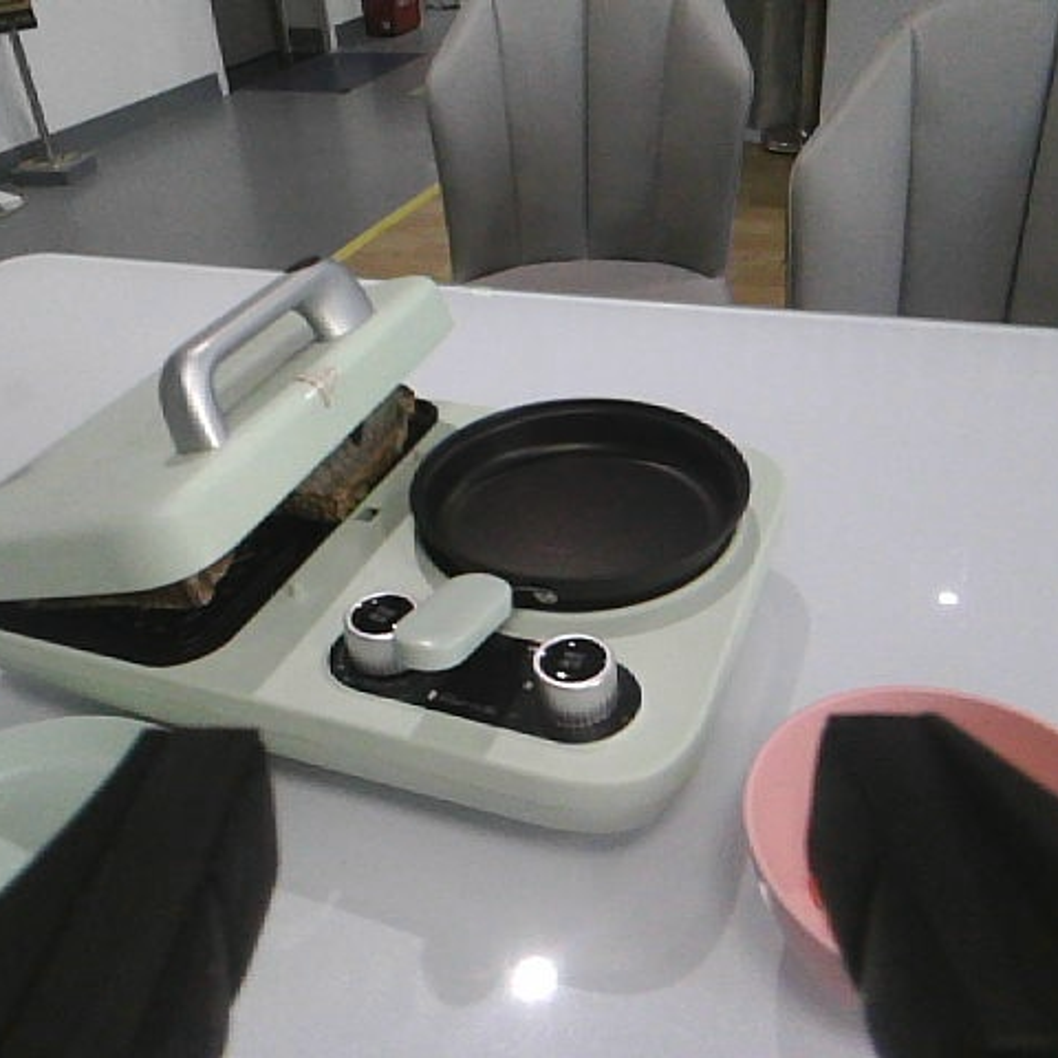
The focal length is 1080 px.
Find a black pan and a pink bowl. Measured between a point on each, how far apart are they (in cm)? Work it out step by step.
Black pan: at (598, 505), depth: about 54.4 cm
Pink bowl: at (783, 770), depth: about 39.8 cm
Gap across the image: about 11.2 cm
Depth gap = 54.4 - 39.8 = 14.6 cm
Distance = sqrt(gap across the image^2 + depth gap^2) = sqrt(11.2^2 + 14.6^2) = 18.4 cm
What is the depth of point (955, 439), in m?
0.69
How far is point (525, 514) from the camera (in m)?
0.54
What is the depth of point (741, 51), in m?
1.57
